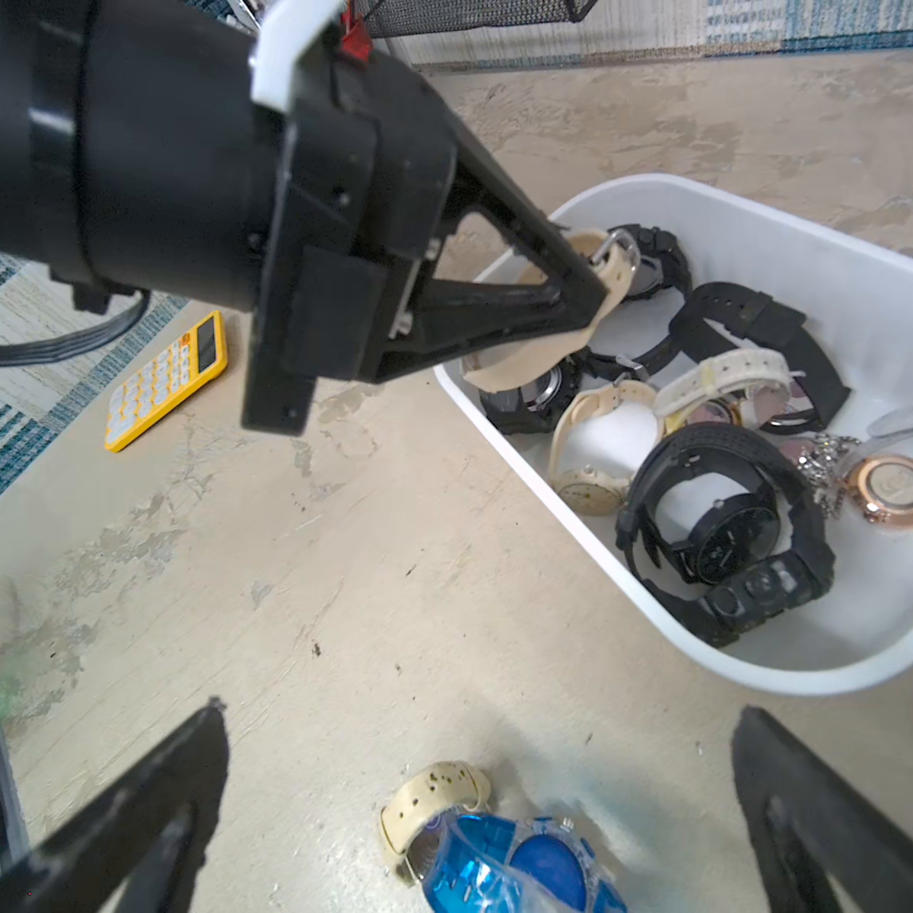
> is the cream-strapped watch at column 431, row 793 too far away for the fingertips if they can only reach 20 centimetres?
No.
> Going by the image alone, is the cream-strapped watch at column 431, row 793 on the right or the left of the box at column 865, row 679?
Left.
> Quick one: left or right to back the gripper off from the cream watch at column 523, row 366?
Left.
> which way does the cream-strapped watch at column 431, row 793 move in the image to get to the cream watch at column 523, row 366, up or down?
Up.
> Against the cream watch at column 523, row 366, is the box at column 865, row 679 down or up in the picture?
Down.
